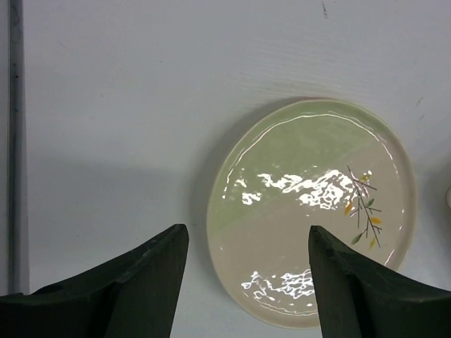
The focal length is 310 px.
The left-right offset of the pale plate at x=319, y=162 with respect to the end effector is 6 centimetres right.
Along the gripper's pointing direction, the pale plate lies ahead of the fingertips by 12 centimetres.
